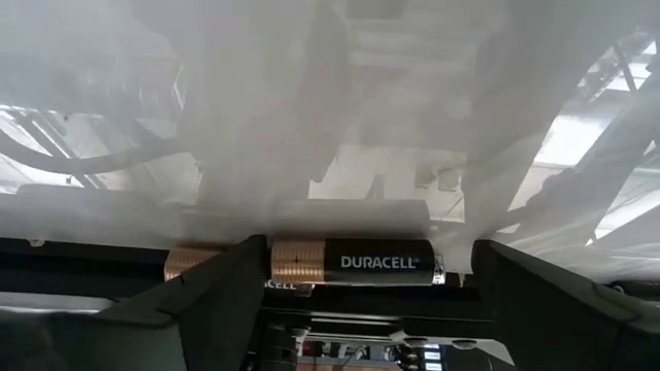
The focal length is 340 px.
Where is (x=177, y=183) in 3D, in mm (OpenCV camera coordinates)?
(-37, -1, 78)

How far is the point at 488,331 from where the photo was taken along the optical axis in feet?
0.408

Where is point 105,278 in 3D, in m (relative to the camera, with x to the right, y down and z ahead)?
(-0.078, 0.031, 0.113)

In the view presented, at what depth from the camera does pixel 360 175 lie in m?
0.073

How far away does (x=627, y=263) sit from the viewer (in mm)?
113

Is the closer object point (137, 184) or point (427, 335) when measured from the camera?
point (137, 184)

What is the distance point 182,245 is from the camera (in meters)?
0.112

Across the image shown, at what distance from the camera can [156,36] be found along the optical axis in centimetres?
4.5

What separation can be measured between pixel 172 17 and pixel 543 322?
3.58 inches

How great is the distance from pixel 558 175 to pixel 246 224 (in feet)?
0.255

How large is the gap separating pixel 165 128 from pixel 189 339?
0.039m

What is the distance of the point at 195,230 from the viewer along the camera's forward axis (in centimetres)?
10.1

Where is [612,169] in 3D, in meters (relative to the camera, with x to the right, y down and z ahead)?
(0.057, -0.004, 0.067)

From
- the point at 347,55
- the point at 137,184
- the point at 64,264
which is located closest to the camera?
the point at 347,55

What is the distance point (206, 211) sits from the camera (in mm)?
90

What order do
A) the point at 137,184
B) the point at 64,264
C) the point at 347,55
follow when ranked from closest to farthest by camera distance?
the point at 347,55, the point at 137,184, the point at 64,264

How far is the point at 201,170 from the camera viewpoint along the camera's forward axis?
7.3 centimetres

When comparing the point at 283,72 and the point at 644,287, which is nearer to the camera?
the point at 283,72

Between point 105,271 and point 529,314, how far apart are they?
5.14 inches

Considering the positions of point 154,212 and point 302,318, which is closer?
point 154,212

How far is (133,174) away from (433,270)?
0.082 meters

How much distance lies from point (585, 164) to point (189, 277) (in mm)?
86

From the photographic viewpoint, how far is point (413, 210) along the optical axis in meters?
0.086
